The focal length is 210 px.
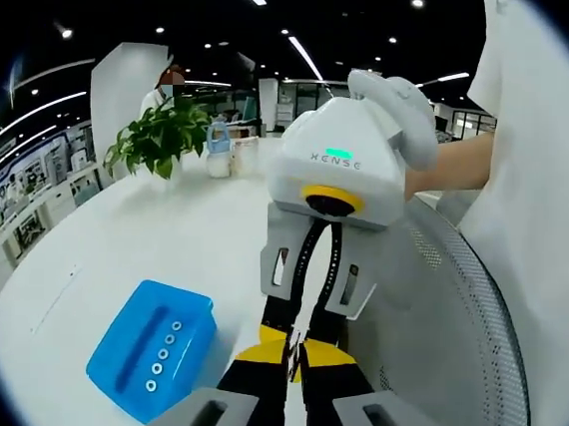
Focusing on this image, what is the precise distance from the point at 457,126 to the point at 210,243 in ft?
18.34

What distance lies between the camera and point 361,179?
71 millimetres

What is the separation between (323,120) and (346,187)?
3.0cm

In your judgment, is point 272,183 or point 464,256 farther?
point 464,256

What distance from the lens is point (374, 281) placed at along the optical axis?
4.71 inches

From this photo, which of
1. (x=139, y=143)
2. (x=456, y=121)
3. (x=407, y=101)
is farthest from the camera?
(x=456, y=121)

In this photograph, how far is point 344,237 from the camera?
128mm

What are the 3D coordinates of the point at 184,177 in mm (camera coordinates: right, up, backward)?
(-417, 158, -799)

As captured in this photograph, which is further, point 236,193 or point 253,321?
point 236,193

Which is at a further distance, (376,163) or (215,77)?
(215,77)

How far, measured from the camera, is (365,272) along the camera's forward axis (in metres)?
0.12

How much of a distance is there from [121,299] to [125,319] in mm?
108

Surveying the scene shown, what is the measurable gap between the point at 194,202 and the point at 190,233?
17.7 centimetres

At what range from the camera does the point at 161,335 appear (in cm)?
21.1

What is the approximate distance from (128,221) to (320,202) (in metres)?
0.62

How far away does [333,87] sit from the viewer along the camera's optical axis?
4.59 metres

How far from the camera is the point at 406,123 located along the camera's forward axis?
6.9cm

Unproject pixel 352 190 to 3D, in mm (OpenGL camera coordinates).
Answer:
(25, 9, -74)

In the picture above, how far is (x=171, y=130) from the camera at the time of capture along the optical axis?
0.54m

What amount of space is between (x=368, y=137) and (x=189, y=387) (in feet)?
0.88

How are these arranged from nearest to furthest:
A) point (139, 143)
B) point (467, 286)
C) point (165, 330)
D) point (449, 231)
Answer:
point (467, 286)
point (449, 231)
point (165, 330)
point (139, 143)

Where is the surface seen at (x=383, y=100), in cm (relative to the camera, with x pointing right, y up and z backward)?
(4.1, 4.9, -7.3)

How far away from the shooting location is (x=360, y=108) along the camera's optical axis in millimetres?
79
